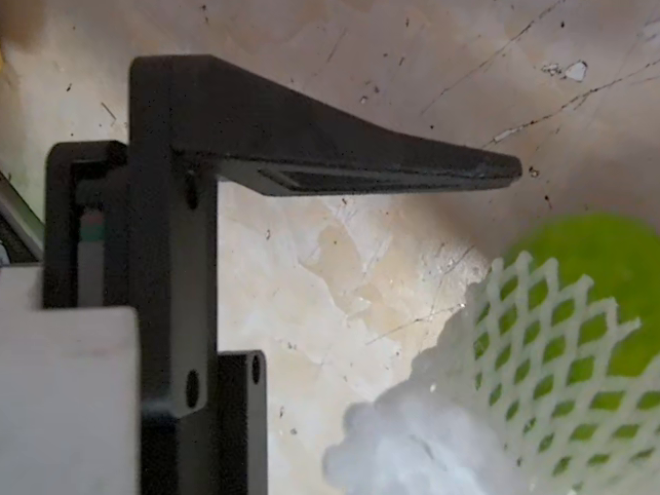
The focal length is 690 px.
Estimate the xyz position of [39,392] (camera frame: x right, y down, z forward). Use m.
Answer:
(-0.029, 0.014, 0.077)

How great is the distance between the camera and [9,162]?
444mm

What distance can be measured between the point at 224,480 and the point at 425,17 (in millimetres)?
162

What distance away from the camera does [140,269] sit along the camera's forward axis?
0.150m

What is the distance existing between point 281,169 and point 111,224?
0.123 ft

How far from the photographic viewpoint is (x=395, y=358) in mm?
289

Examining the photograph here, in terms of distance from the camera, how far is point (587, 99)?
219 mm

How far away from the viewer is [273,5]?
0.972ft

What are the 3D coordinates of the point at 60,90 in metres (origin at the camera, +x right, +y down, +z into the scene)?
(-0.141, -0.080, 0.400)

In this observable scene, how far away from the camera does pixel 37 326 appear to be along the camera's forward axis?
0.268 ft

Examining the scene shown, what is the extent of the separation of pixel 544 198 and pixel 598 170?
2.2 centimetres

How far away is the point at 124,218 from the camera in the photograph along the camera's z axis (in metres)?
0.153

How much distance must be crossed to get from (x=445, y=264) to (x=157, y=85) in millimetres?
144

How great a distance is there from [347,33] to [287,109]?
0.436ft

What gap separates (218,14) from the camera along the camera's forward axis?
317 millimetres

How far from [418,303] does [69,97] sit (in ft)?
0.761

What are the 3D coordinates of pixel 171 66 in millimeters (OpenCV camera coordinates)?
(-32, -36, 152)

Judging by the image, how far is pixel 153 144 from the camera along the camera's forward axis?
0.499ft
